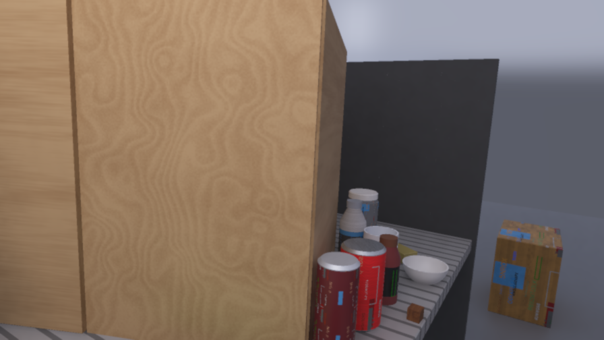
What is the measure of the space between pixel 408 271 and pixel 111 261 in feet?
1.640

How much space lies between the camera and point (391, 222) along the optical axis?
3.618ft

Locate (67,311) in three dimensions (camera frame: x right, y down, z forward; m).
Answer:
(-0.314, 0.189, 0.519)

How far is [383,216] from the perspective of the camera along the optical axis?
3.650 ft

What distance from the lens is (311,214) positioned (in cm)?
45.0

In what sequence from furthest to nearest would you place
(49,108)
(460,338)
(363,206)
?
(460,338)
(363,206)
(49,108)

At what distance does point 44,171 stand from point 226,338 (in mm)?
315

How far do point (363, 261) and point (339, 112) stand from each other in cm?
29.9

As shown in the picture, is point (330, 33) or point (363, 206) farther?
point (363, 206)

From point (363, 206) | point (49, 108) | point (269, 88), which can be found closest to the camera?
point (269, 88)

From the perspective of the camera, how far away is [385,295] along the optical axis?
63.7cm

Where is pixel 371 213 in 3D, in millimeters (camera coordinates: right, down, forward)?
(150, 94, 833)

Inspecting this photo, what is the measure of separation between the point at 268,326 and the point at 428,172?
0.695 metres

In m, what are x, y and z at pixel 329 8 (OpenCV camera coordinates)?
(0.033, -0.190, 0.456)

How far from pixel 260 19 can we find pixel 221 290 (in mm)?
326

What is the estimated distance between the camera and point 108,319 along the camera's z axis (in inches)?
20.45

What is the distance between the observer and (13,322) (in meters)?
0.533

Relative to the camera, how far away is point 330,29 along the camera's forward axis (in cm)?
47.9

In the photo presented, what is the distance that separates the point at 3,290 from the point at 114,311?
6.30 inches

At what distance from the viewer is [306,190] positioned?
0.447 metres

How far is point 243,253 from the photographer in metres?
0.472
